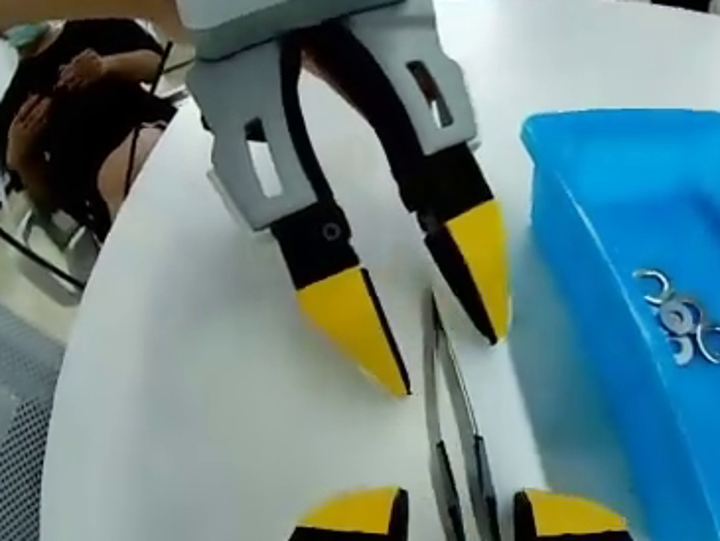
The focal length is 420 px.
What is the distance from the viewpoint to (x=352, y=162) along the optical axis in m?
0.24

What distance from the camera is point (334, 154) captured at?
25.5 cm

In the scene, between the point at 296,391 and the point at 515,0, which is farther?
the point at 515,0

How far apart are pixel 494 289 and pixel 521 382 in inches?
1.37

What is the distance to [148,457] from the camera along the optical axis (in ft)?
0.50

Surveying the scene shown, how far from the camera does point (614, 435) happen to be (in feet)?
0.36

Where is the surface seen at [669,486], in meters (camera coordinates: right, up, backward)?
(0.078, -0.057, -0.076)

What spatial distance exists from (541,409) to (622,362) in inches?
1.36

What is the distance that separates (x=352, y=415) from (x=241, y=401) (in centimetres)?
4.8

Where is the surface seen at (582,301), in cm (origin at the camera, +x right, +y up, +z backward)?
(7.7, -1.0, -13.0)

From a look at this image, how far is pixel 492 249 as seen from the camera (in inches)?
5.26

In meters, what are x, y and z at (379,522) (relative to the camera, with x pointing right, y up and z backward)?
(0.002, -0.057, -0.083)

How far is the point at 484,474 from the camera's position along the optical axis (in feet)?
0.38

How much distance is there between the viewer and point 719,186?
0.15 meters

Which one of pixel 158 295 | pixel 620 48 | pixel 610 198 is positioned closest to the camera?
pixel 610 198

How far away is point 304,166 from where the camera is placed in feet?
0.41

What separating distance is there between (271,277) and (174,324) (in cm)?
5.7

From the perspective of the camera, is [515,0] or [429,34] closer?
[429,34]

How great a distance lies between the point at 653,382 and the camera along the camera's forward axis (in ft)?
0.27

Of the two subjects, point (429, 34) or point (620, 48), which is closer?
point (429, 34)

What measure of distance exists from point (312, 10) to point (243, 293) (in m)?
0.13

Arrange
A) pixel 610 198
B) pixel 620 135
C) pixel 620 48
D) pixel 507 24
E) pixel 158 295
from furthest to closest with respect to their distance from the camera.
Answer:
pixel 507 24 → pixel 620 48 → pixel 158 295 → pixel 610 198 → pixel 620 135

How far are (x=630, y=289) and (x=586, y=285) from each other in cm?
2.8
